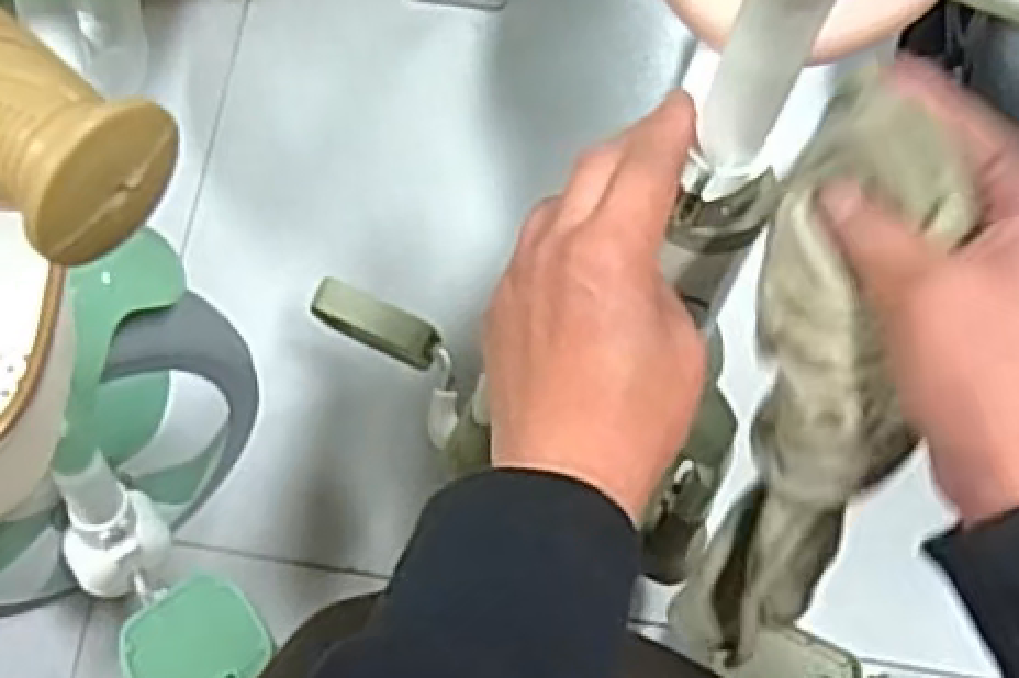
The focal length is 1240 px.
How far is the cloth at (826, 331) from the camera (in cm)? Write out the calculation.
Opposite edges: (883, 71), (721, 666)
Actual size: about 20.5 cm
Size in the image = sqrt((883 - 721)^2 + (666 - 71)^2) = 617 px
Depth = focal length * actual size / size in the image = 1240 * 20.5 / 617 = 41.2 cm
